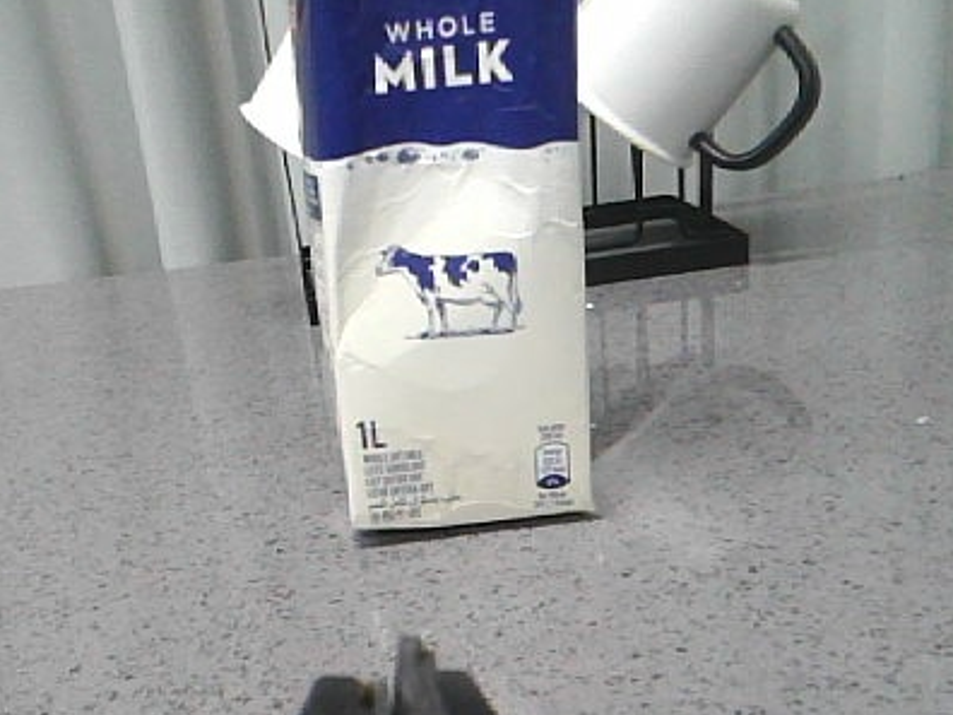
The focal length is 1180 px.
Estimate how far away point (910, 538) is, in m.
0.323
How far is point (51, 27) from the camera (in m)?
0.718
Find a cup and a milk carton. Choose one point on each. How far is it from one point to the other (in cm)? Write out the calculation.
Cup: at (679, 27), depth: about 52.9 cm
Milk carton: at (434, 56), depth: about 30.6 cm
Gap across the image: about 15.0 cm
Depth gap = 52.9 - 30.6 = 22.3 cm
Distance = sqrt(gap across the image^2 + depth gap^2) = sqrt(15.0^2 + 22.3^2) = 26.9 cm
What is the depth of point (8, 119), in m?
0.719
